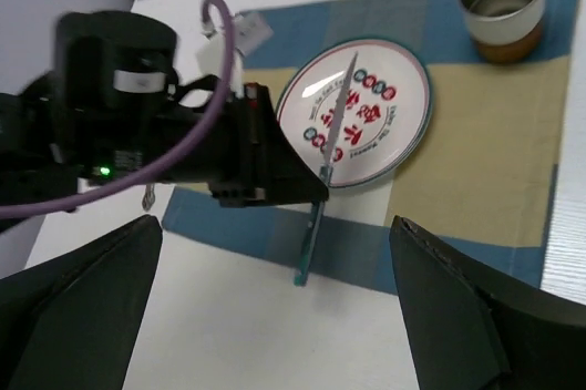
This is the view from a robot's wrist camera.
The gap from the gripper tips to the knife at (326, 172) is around 27.9 cm.
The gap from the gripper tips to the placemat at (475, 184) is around 33.7 cm.
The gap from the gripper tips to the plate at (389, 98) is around 39.6 cm.
